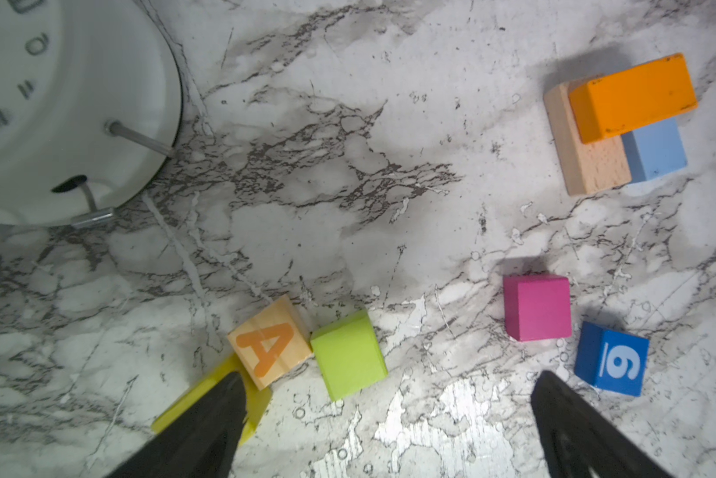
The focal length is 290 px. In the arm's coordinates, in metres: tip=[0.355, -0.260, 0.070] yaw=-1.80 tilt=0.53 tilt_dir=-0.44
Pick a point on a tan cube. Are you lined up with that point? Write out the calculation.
Tan cube: pixel (271, 345)
Spot straight below the gripper: (371, 337)
Gap right in the image ≈ -0.047 m
Gap up in the image ≈ -0.002 m
Image right, in the arm's axes = (cos(yaw), sin(yaw)) = (cos(-1.80), sin(-1.80)) = (-0.227, -0.974)
Image up, in the arm's axes = (-sin(yaw), cos(yaw)) = (0.974, -0.227)
Move = gap right × image right + gap up × image up = -0.047 × (-0.227, -0.974) + (-0.002) × (0.974, -0.227) = (0.009, 0.046) m
New position = tip + move = (0.355, -0.260) + (0.009, 0.046) = (0.364, -0.214) m
Distance to move = √(0.009² + 0.046²) = 0.047 m
Lined up (within 0.02 m)? 0.047 ≥ 0.02, so no
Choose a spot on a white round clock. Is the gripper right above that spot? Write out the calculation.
White round clock: pixel (66, 67)
Spot straight below the gripper: (371, 337)
Gap right in the image ≈ -0.107 m
Gap up in the image ≈ 0.100 m
Image right, in the arm's axes = (cos(yaw), sin(yaw)) = (cos(-1.80), sin(-1.80)) = (-0.227, -0.974)
Image up, in the arm's axes = (-sin(yaw), cos(yaw)) = (0.974, -0.227)
Move = gap right × image right + gap up × image up = -0.107 × (-0.227, -0.974) + 0.100 × (0.974, -0.227) = (0.122, 0.082) m
New position = tip + move = (0.355, -0.260) + (0.122, 0.082) = (0.477, -0.178) m
Distance to move = √(0.122² + 0.082²) = 0.147 m
Lined up (within 0.02 m)? 0.147 ≥ 0.02, so no
